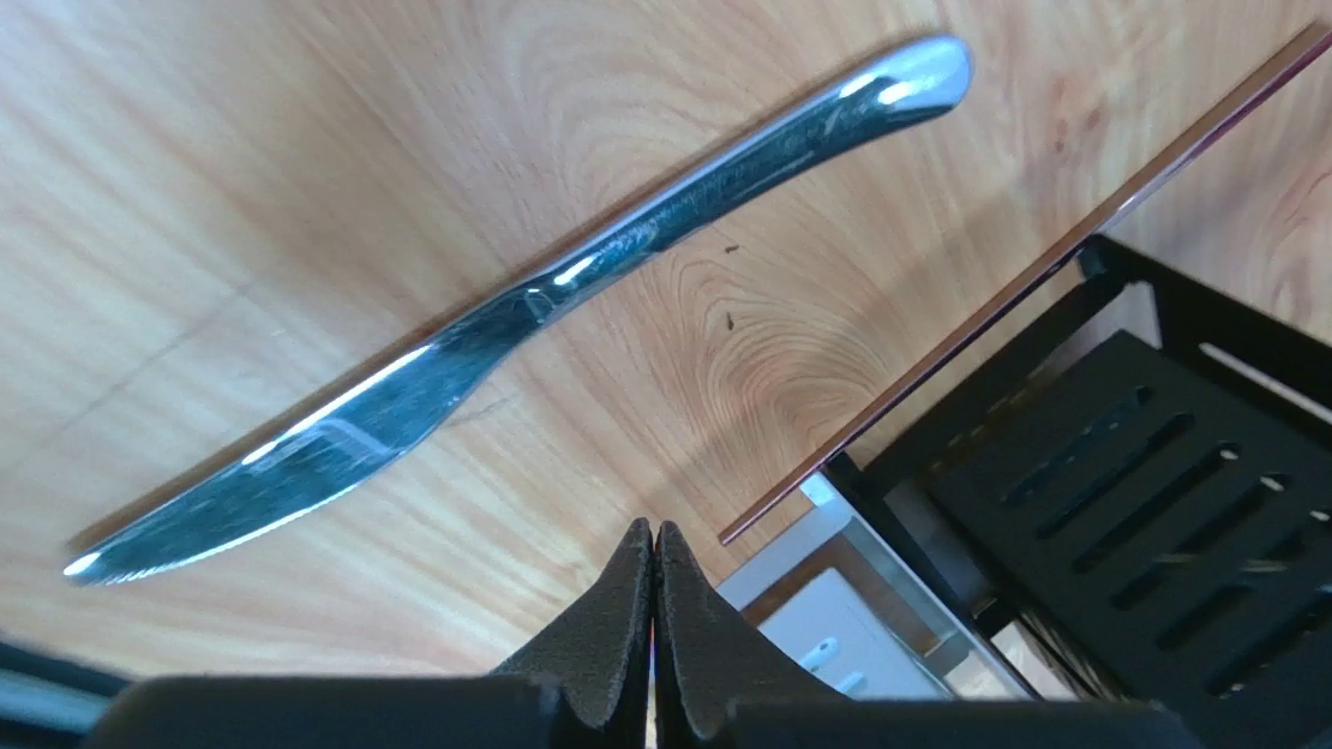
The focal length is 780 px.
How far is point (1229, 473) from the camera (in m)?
0.198
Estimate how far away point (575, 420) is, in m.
0.197
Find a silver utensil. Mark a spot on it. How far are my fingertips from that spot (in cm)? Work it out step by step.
Where the fingertips would meet: pixel (652, 539), depth: about 14.9 cm
Silver utensil: pixel (904, 88), depth: about 17.7 cm
Forward = object depth - fingertip depth = 17.7 - 14.9 = 2.8 cm
Right of the fingertips: about 5.7 cm
Down from the fingertips: about -9.9 cm
Straight-line distance = sqrt(forward^2 + right^2 + down^2) = sqrt(2.8^2 + 5.7^2 + (-9.9)^2) = 11.8 cm
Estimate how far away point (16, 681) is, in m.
0.180
